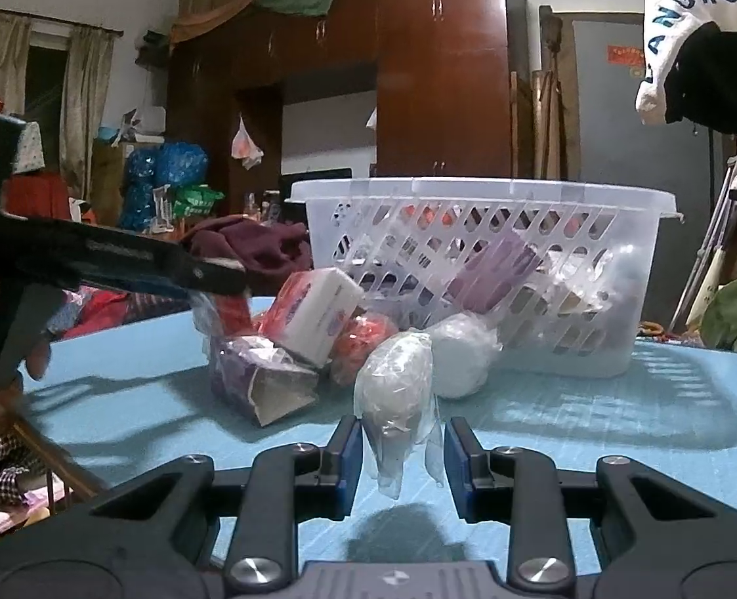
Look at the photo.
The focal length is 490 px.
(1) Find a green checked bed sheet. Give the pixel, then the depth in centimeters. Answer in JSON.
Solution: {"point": null, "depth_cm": null}
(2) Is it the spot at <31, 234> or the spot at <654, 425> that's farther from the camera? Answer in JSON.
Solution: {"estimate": "spot at <654, 425>"}
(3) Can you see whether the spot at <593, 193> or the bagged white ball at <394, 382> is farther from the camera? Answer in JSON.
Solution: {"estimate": "spot at <593, 193>"}
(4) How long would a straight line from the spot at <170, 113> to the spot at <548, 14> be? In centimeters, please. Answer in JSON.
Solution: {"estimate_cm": 293.3}
